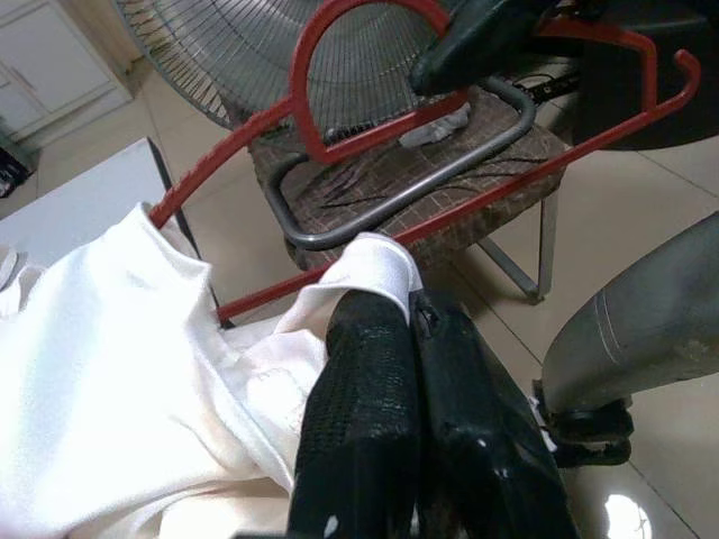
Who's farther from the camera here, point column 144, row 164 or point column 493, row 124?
point column 493, row 124

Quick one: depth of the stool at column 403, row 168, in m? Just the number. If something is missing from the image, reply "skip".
0.707

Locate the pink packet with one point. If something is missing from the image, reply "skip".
skip

